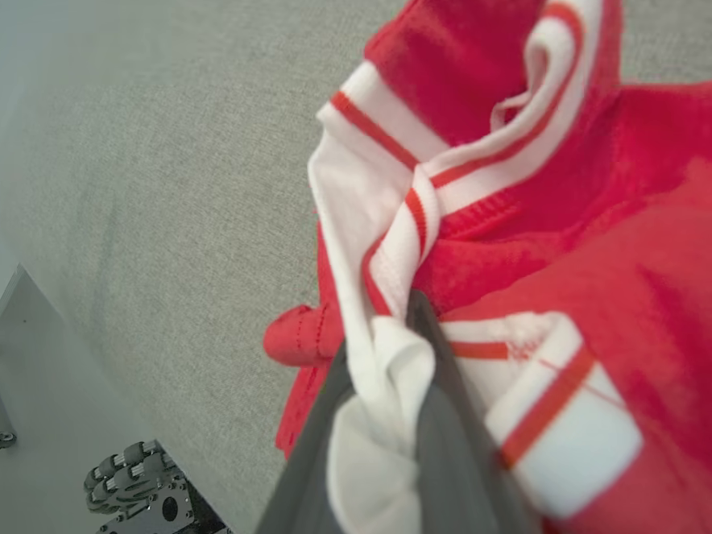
- more distant of the surface at (642, 67) / the surface at (131, 378): the surface at (131, 378)
- depth to the surface at (635, 72): 4.8 inches
- measured depth of the surface at (214, 468): 7.7 inches
- sensor-to-surface at (310, 233) distance: 7.3 inches
- lens-to-surface at (221, 486) distance: 7.5 inches
